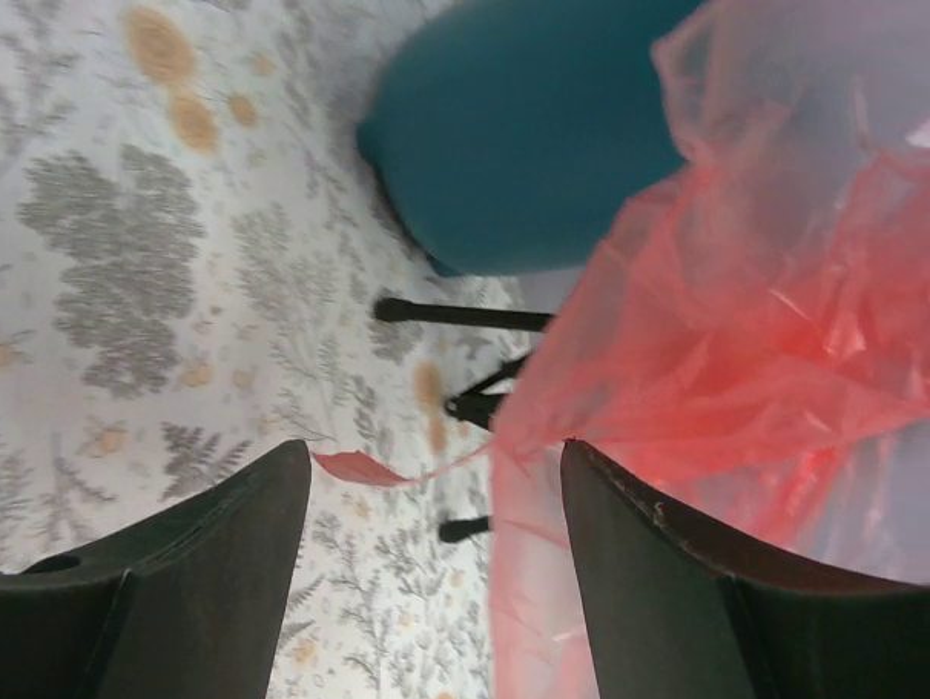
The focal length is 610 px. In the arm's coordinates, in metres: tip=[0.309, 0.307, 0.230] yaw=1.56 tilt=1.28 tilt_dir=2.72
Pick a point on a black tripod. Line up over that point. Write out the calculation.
Black tripod: pixel (471, 406)
Spot straight below the gripper: (70, 472)
Gap right in the image ≈ 0.277 m
Gap up in the image ≈ 0.062 m
Image right, in the arm's axes = (cos(yaw), sin(yaw)) = (cos(1.56), sin(1.56)) = (0.011, 1.000)
Image up, in the arm's axes = (-sin(yaw), cos(yaw)) = (-1.000, 0.011)
Move = gap right × image right + gap up × image up = 0.277 × (0.011, 1.000) + 0.062 × (-1.000, 0.011) = (-0.059, 0.278) m
Goal = tip + move = (0.309, 0.307) + (-0.059, 0.278) = (0.250, 0.585) m
Distance to move = √((-0.059)² + 0.278²) = 0.284 m
Already lined up (within 0.02 m)? 0.284 ≥ 0.02, so no
